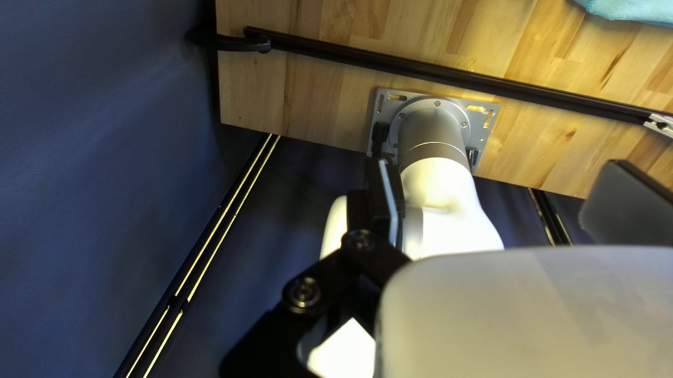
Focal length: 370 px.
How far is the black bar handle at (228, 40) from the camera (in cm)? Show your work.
Actual span ≈ 12.0 cm
Endpoints: (186, 34), (271, 47)
Apparent span = √((271 − 186)² + (47 − 34)²) = 86 px
Distance = focal length × actual span / apparent span = 370 × 12.0 / 86 = 51.6 cm
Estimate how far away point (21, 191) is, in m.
0.317
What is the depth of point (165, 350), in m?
0.602
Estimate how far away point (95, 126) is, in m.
0.386
